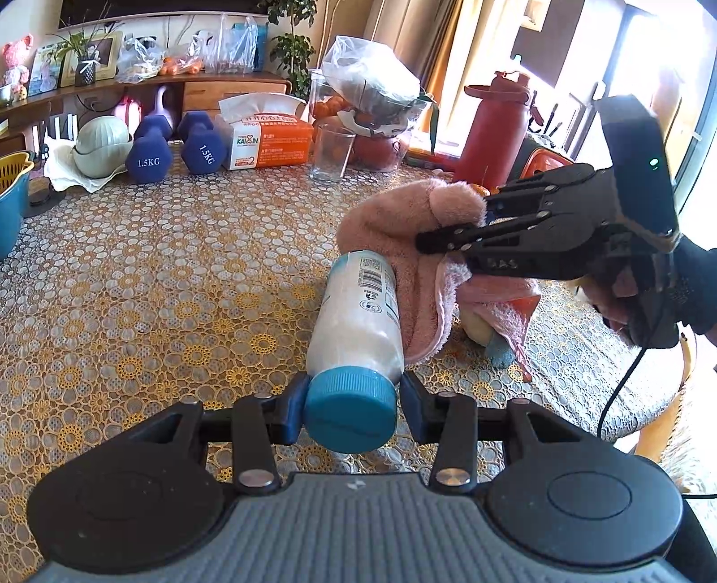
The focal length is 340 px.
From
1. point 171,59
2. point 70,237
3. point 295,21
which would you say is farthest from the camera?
point 295,21

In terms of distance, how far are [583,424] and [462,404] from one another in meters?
0.247

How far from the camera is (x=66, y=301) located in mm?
201

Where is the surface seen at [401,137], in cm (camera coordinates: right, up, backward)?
(8.2, 28.2, -53.8)

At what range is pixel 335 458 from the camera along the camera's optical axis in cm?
18.2

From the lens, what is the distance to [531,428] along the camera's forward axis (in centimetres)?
7.3

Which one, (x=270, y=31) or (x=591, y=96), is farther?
(x=591, y=96)

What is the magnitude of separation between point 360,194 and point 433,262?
0.852 feet

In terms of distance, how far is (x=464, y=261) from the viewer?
0.209 metres

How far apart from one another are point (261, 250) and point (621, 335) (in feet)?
1.626

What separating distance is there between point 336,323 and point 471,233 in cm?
11.8

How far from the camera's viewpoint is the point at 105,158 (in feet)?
1.045

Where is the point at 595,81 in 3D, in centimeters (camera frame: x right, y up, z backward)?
(203.5, 183.5, -182.8)

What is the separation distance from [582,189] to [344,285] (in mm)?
167

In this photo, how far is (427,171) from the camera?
2.083ft

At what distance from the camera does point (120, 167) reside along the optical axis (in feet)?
1.108

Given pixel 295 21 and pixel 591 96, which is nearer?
pixel 295 21

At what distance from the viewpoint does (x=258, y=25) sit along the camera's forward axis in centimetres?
125.1

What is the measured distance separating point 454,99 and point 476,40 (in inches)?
14.68

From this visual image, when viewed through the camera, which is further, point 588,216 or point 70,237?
point 70,237

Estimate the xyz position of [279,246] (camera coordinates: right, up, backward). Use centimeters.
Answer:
(-7.4, 5.2, -32.3)

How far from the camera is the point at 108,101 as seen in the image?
45.08 inches

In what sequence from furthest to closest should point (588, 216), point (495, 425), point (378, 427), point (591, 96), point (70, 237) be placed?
point (591, 96) → point (70, 237) → point (588, 216) → point (378, 427) → point (495, 425)
